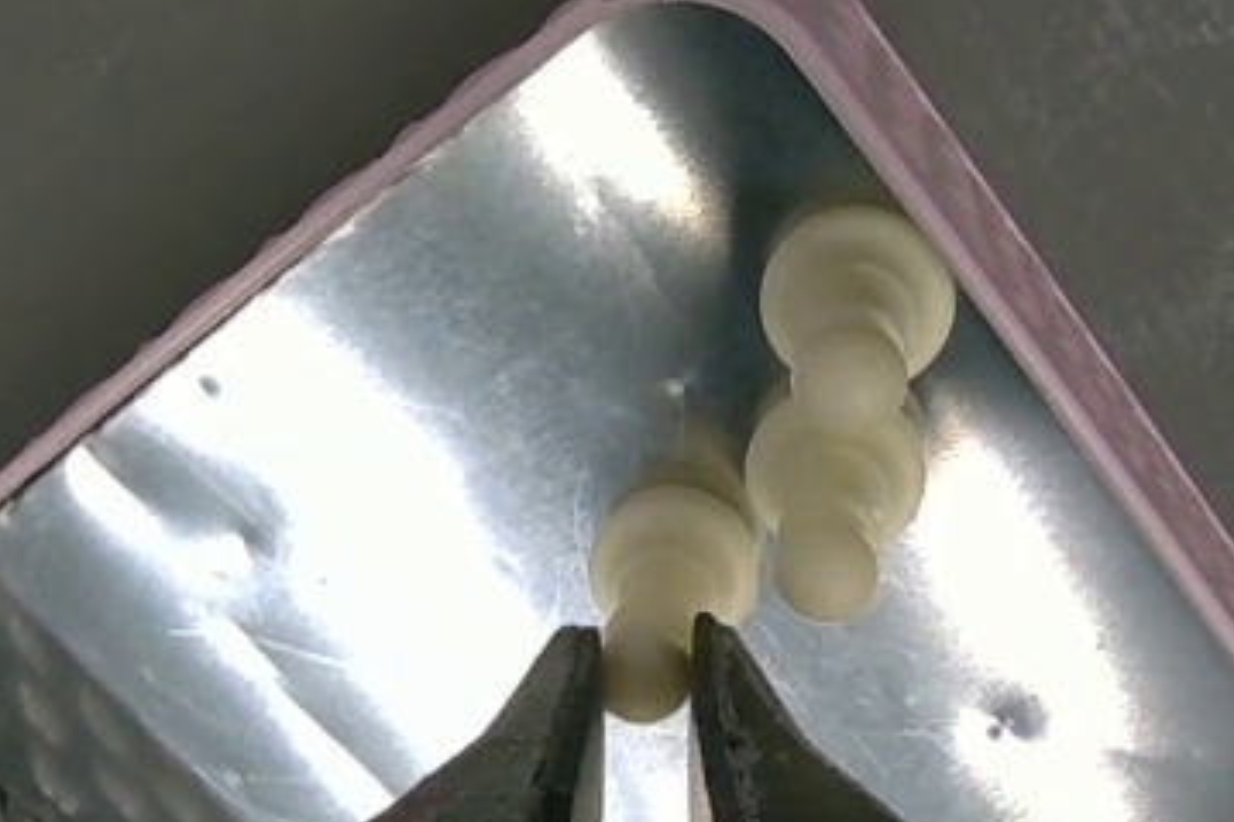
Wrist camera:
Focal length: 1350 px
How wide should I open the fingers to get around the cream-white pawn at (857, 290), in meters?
It measures about 0.020 meters.
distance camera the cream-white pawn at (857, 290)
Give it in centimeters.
About 14.1 centimeters from the camera.
